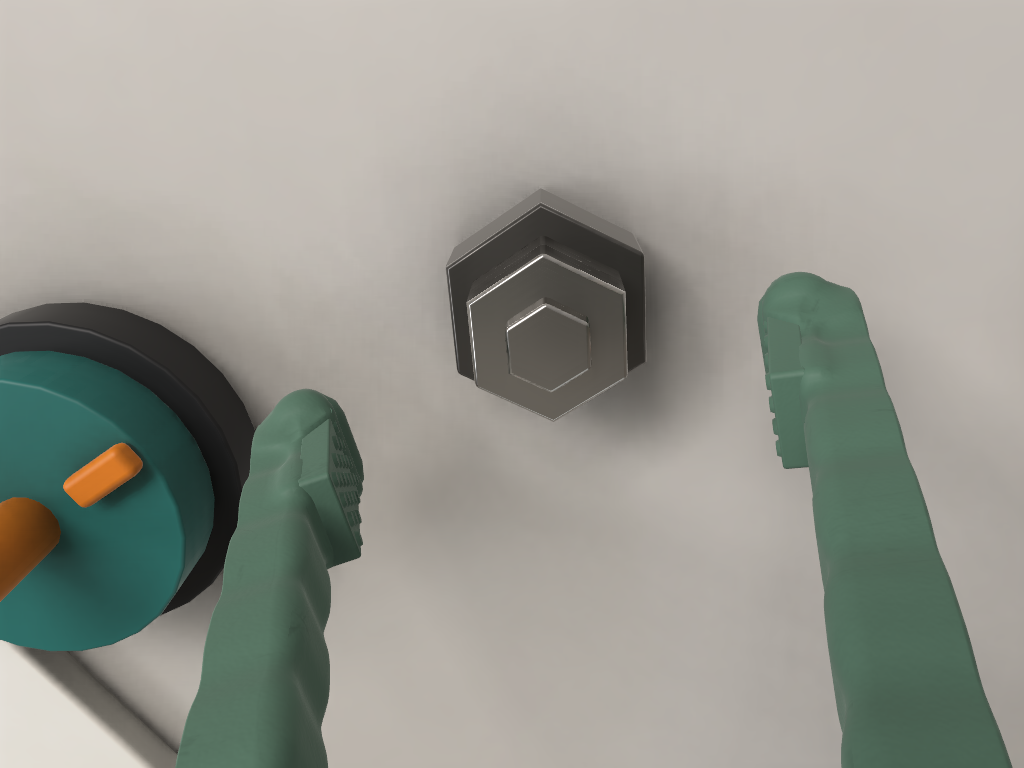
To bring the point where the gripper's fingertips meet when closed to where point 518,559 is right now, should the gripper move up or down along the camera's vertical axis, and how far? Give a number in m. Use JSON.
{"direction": "down", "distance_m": 0.051}

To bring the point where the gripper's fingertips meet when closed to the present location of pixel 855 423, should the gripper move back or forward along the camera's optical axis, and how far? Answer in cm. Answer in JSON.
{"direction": "back", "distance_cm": 6.1}

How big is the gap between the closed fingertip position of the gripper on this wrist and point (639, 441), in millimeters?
59

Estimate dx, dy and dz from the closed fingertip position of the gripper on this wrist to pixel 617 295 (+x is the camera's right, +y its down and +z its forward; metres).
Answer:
(0.013, -0.019, -0.006)

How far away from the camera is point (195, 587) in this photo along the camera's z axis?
8.86 inches

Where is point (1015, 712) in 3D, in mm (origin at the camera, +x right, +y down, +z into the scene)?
(157, 102, 254)

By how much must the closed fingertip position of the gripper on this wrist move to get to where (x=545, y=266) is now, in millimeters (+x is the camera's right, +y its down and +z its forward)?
(-1, -24, -8)

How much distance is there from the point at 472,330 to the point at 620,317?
0.031 m

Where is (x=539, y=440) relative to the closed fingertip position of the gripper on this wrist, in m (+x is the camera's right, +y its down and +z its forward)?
(-0.001, 0.015, 0.051)

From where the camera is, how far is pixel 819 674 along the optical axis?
0.251 meters

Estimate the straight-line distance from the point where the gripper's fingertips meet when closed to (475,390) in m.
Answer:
0.050

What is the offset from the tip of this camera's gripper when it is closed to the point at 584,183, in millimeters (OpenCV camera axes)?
(9, -49, 25)

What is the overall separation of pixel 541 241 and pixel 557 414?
0.038 meters

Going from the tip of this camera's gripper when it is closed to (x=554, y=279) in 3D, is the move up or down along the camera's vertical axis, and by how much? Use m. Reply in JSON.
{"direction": "up", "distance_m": 0.022}

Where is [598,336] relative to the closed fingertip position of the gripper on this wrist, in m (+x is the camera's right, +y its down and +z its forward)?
(0.010, -0.010, -0.003)

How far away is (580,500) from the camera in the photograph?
0.758 ft

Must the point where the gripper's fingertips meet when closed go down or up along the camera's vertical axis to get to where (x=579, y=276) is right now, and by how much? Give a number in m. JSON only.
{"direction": "up", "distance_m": 0.022}

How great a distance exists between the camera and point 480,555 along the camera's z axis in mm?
239

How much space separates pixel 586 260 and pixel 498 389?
0.034 meters

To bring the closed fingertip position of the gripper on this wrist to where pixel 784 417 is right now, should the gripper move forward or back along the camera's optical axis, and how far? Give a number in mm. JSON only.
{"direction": "back", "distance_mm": 41}
